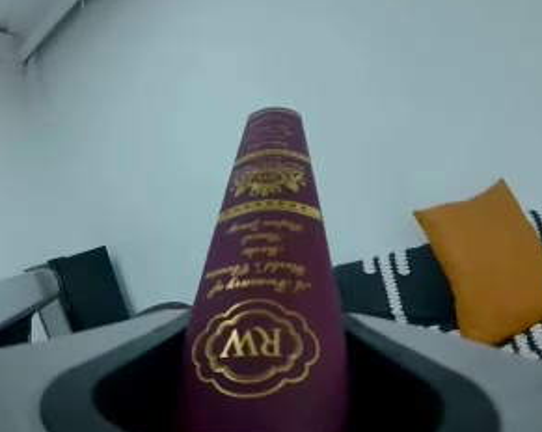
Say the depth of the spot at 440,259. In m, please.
Approximately 0.84 m.
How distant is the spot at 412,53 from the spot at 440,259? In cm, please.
approx 73 cm
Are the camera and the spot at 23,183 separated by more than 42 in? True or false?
True.
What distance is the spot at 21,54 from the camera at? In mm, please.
Looks like 1445 mm.
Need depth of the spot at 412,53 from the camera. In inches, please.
Its depth is about 33 in.
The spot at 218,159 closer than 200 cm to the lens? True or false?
True.
